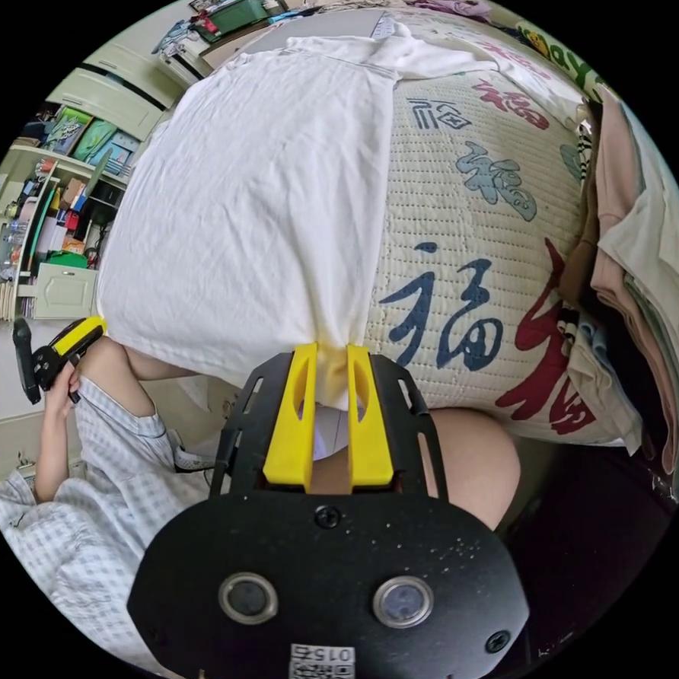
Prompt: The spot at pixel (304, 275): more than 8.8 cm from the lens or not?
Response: Yes

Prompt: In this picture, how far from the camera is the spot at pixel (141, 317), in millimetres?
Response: 221

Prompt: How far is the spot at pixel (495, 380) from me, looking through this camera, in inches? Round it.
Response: 6

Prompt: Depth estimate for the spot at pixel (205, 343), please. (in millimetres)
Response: 197

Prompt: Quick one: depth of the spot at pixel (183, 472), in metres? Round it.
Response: 0.28

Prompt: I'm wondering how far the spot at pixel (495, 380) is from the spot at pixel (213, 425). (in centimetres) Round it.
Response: 102

